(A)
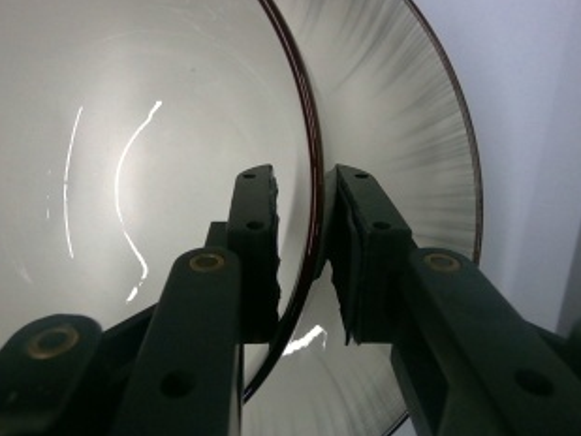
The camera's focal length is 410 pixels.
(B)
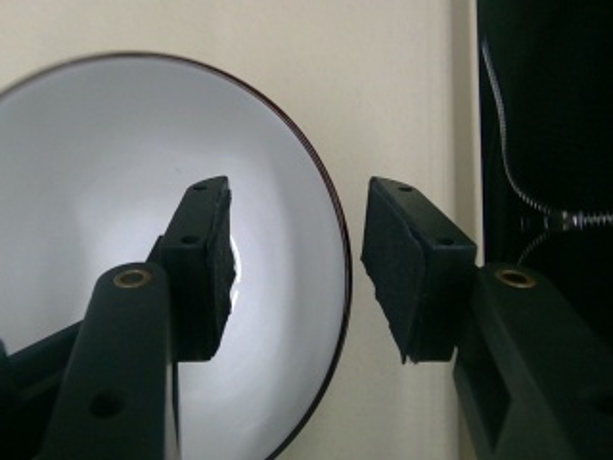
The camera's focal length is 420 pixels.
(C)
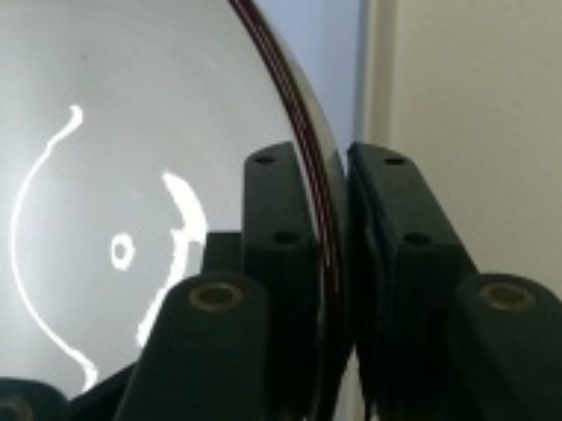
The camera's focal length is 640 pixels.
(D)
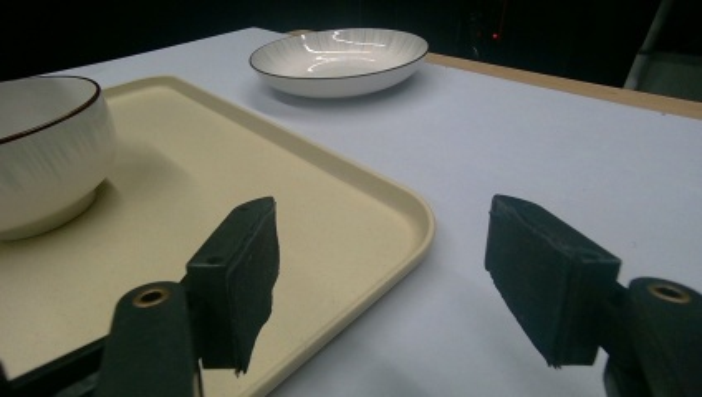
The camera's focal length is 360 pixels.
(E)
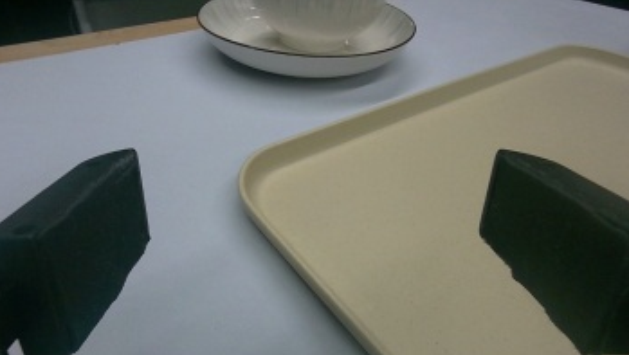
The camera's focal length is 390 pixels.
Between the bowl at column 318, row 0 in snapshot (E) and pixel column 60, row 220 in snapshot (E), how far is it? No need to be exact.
10 in

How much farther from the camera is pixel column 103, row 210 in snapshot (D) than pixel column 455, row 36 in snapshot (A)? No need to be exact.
3 in

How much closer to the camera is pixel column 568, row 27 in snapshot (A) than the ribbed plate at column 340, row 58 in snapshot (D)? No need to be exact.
12 in

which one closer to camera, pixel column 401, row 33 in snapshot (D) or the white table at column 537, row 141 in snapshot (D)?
The white table at column 537, row 141 in snapshot (D)

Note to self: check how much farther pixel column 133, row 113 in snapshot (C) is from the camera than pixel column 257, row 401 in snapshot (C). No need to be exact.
4 in

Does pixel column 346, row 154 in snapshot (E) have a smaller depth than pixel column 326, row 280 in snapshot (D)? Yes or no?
No

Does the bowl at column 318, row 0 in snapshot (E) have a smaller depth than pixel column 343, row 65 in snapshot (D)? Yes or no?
Yes

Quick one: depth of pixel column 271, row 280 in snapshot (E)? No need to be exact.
6 in

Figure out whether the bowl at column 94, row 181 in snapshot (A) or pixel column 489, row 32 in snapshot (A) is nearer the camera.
Pixel column 489, row 32 in snapshot (A)

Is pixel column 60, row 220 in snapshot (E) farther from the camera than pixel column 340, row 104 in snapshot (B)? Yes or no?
No

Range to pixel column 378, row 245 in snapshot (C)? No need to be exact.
3 in

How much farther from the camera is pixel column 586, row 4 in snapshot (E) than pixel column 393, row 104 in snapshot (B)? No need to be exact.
15 in

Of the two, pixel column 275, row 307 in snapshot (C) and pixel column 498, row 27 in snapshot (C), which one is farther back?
Pixel column 498, row 27 in snapshot (C)

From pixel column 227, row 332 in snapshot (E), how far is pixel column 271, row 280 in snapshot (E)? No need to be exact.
1 in

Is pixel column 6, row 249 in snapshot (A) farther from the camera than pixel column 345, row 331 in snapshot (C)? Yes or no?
Yes

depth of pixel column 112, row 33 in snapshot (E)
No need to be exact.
16 in

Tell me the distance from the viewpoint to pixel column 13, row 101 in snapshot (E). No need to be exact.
10 in

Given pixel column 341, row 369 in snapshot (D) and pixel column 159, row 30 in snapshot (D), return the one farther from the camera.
Pixel column 159, row 30 in snapshot (D)

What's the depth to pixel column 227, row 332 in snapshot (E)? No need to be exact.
5 in

